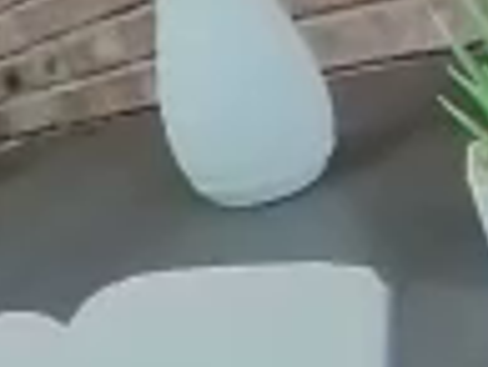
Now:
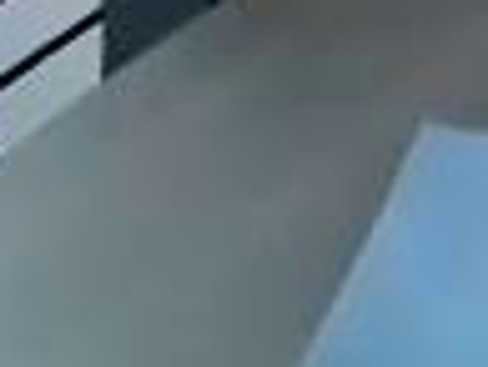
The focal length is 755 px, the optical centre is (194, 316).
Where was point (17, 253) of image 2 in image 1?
out of view
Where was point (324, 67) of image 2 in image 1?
out of view
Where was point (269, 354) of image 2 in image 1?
out of view
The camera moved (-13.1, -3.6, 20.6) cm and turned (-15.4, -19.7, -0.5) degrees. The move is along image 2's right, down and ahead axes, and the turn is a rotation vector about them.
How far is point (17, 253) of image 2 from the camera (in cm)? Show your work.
Match in image 1: out of view, so can't triangulate
Depth ≈ 44.7 cm
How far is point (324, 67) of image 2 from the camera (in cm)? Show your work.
Match in image 1: out of view, so can't triangulate
Depth ≈ 42.5 cm
